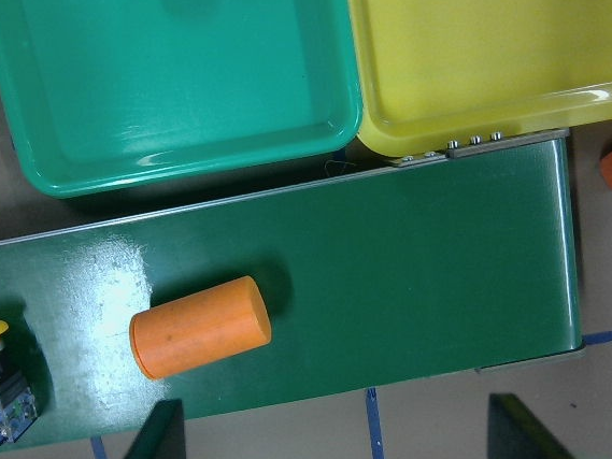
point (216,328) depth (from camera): 12.0 inches.
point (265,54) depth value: 14.4 inches.
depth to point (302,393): 14.0 inches.
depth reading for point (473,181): 12.9 inches.
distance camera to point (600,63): 14.9 inches.
